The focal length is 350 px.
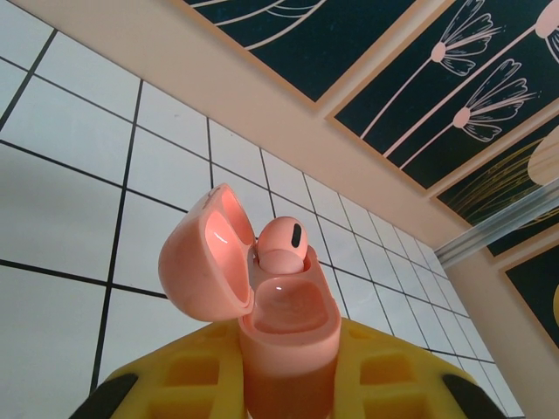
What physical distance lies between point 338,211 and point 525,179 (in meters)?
0.469

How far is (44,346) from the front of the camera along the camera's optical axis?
203 mm

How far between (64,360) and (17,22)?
34.5cm

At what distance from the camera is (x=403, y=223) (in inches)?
31.62

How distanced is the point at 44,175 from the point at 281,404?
0.921 ft

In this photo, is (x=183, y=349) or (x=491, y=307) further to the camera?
(x=491, y=307)

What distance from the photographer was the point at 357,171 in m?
0.646

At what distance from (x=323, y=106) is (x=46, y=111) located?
1.183 ft

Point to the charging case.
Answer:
(284, 332)

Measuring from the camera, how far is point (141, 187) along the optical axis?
13.08 inches

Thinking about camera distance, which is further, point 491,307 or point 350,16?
point 491,307

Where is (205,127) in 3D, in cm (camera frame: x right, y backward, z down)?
(-10.0, -48.0, -11.6)

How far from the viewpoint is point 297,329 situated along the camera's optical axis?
0.072 metres

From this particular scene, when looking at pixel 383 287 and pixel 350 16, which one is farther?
pixel 383 287

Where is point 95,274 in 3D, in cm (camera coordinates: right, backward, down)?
(-13.3, -25.0, 4.6)

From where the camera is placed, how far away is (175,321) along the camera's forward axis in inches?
10.69

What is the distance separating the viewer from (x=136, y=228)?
0.300m

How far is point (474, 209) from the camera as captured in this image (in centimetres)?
81.5
